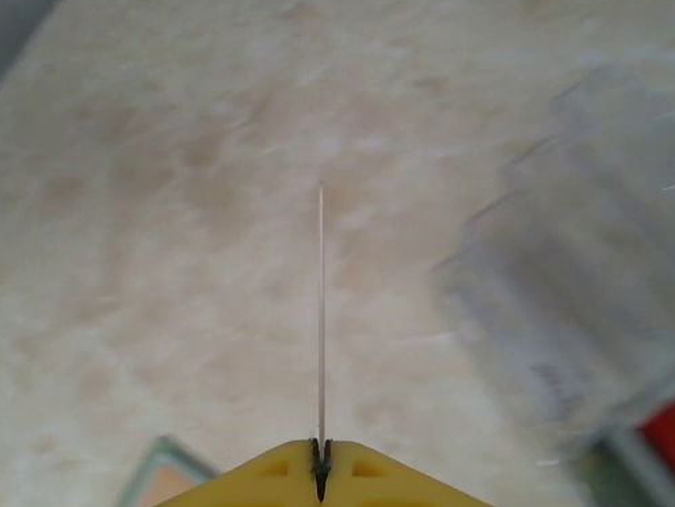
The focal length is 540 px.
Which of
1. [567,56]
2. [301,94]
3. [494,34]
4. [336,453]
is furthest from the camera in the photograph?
[301,94]

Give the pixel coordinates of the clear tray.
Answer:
[605, 292]

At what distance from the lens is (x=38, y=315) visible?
406 mm

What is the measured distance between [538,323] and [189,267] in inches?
9.06

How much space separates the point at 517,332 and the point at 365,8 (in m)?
0.284

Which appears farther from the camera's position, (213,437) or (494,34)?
(494,34)

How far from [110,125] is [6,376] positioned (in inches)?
9.14

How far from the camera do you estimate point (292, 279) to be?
0.335 metres

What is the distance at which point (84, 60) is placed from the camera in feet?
1.801

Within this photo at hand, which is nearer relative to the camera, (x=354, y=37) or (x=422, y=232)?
(x=422, y=232)

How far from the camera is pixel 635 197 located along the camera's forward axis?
28.1cm

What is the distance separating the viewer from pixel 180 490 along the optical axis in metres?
0.290

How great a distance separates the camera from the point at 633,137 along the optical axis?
29.6cm

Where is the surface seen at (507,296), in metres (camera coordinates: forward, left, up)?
(0.281, -0.089, -0.022)

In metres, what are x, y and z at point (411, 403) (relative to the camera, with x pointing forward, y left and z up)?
(0.275, -0.038, -0.078)

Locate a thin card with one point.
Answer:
(320, 305)

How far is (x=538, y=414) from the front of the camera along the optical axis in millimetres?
249

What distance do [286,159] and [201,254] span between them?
90mm

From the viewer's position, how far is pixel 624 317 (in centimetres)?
25.7
